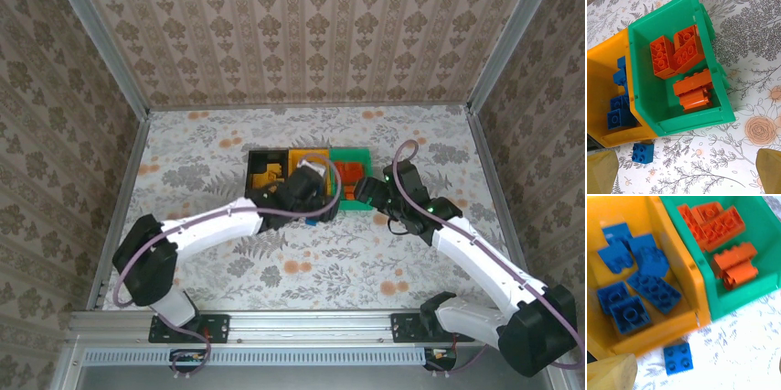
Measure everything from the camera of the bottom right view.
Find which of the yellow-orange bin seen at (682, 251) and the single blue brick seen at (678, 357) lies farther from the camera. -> single blue brick
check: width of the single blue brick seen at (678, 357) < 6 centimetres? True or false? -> true
